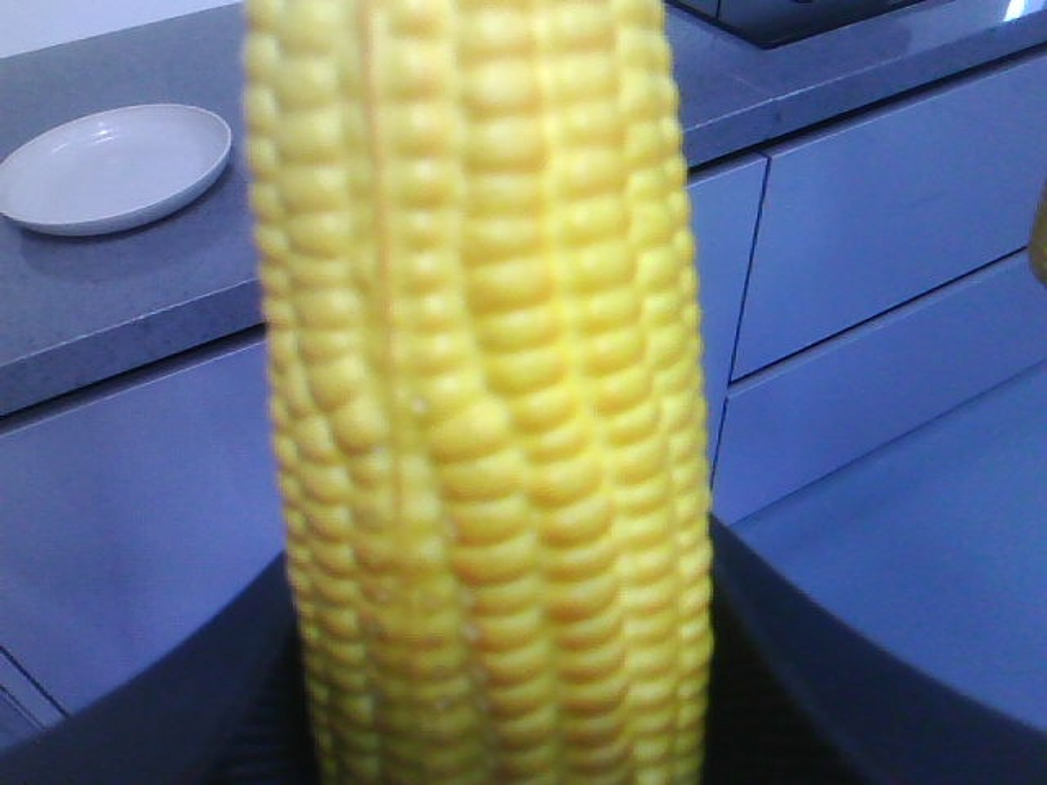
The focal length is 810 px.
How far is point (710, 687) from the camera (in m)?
0.09
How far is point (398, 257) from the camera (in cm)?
7.3
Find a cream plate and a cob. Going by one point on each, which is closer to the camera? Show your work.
Cream plate: at (115, 170), depth ≈ 79.5 cm
Cob: at (475, 241), depth ≈ 7.2 cm
Comparison: 7.2 < 79.5
Answer: cob
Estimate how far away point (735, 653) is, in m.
0.09
